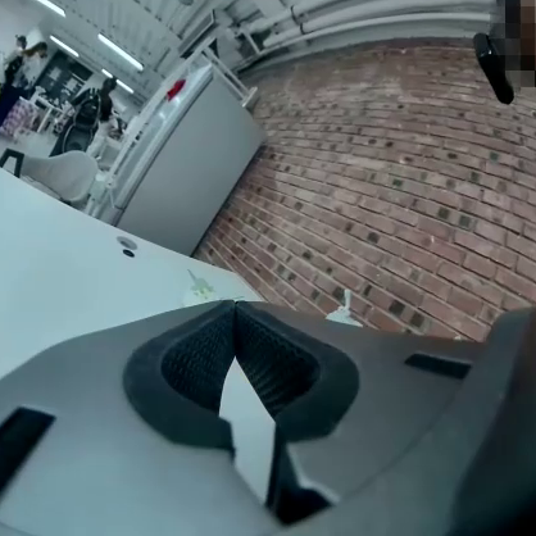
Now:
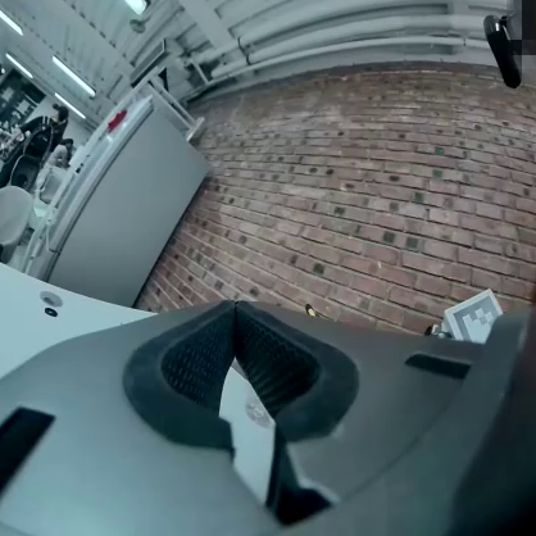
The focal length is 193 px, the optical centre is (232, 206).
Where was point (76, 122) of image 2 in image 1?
[123, 97]
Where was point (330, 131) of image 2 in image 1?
[389, 103]
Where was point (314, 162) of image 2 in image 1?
[374, 133]
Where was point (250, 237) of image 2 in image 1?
[306, 204]
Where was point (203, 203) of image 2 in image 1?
[258, 170]
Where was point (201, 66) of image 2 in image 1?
[253, 35]
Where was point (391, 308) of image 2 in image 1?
[439, 282]
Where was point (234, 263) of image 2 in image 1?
[288, 227]
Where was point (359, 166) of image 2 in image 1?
[419, 140]
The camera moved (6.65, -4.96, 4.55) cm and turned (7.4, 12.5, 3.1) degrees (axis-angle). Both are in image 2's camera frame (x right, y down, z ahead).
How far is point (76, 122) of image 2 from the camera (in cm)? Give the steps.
Match in image 1: (123, 97)
Lens distortion: too large to triangulate
Depth ≈ 356.1 cm
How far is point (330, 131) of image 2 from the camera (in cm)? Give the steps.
Match in image 1: (389, 103)
Lens distortion: too large to triangulate
Depth ≈ 90.5 cm
